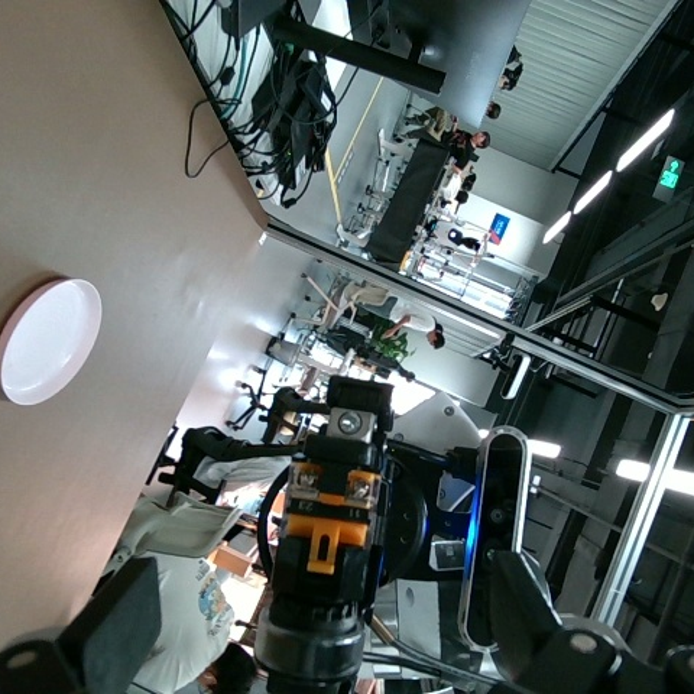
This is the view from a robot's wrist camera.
In gripper-forward terms, how far away is the switch seen at column 333, row 528 from the tips (centimetres)? Reply in plain English. 11.2 centimeters along the approach axis.
pointing line of jaws within 2 centimeters of the switch seen at column 333, row 528 No.
